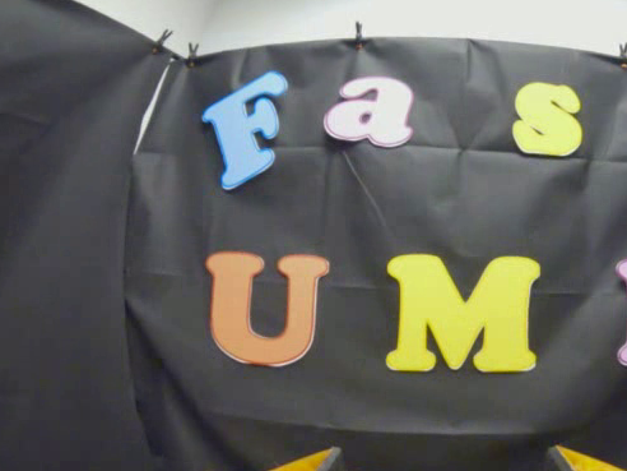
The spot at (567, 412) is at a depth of 28.7 in.
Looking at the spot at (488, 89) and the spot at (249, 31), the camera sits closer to the spot at (488, 89).
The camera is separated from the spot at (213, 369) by 40.0 in.
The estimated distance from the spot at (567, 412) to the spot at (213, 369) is 35.4 in.
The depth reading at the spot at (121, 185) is 47.6 in.
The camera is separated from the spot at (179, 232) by 45.3 in.
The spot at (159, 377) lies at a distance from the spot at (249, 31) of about 53.9 in.
